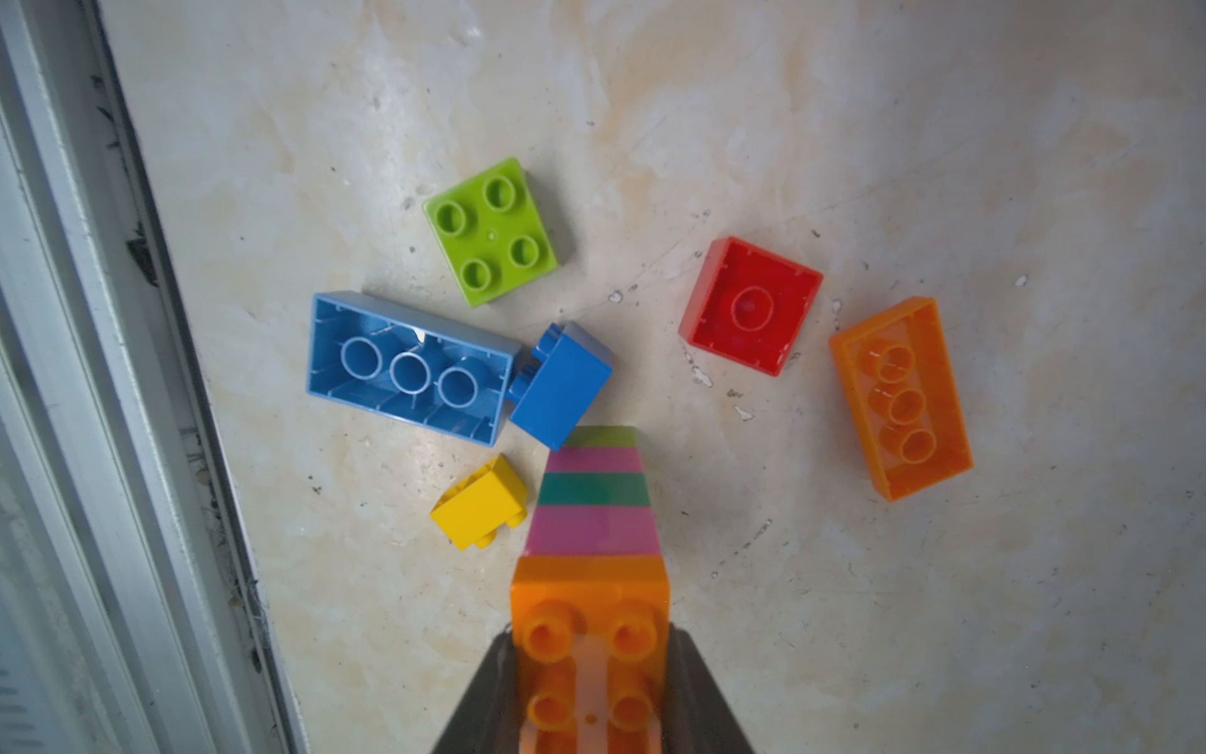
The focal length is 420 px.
### Rotate the picture so its right edge becomes the top. Is the lime brick located at (x=483, y=215) now below or above the orange brick located at (x=889, y=354)?
below

### Starting at the orange brick located at (x=889, y=354) and applying the offset to the lime brick located at (x=483, y=215) twice, on which side of the lime brick located at (x=483, y=215) do you land, left or right?
left

### If paint floods the photo upward from the bottom, does the orange brick located at (x=889, y=354) stay clear of it longer than the lime brick located at (x=483, y=215)?
no

